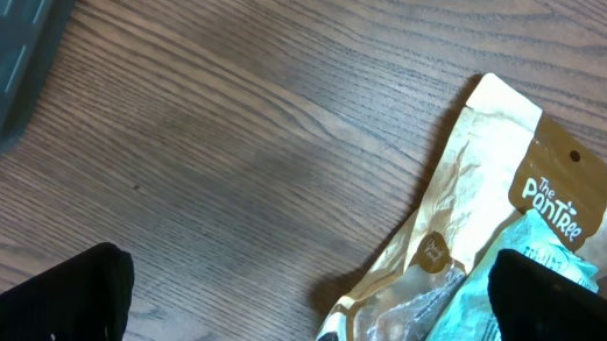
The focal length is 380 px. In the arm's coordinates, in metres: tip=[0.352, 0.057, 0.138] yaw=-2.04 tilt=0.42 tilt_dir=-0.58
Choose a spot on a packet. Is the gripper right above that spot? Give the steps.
Packet: pixel (514, 168)
Where the gripper would land: (294, 176)
Gap right in the picture ≈ 0.130 m
Gap up in the picture ≈ 0.010 m
Picture right, in the arm's axes = (cos(yaw), sin(yaw)) = (cos(-2.04), sin(-2.04)) = (-0.452, -0.892)
Picture up, in the arm's axes = (-sin(yaw), cos(yaw)) = (0.892, -0.452)
Move = gap right · picture right + gap up · picture up = 0.130 · (-0.452, -0.892) + 0.010 · (0.892, -0.452) = (-0.050, -0.120) m
Goal = tip + move = (0.352, 0.057) + (-0.050, -0.120) = (0.302, -0.063) m
Length of the move = √((-0.050)² + (-0.120)²) = 0.130 m
Lined up (within 0.02 m)? 0.130 ≥ 0.02, so no
